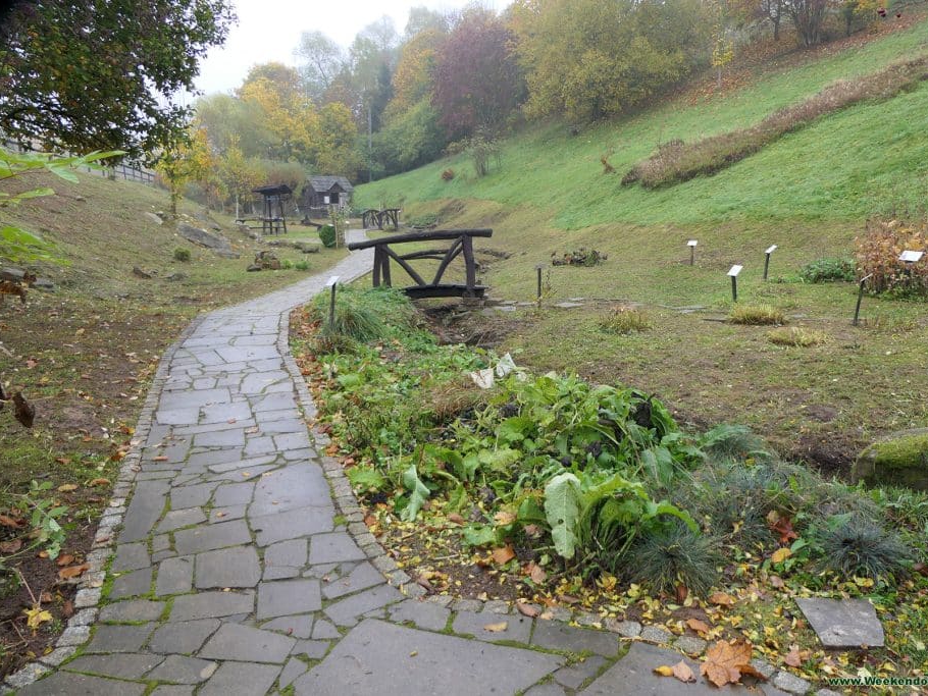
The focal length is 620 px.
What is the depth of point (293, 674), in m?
2.586
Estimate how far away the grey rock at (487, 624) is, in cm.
288.3
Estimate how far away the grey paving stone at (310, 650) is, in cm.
272.7
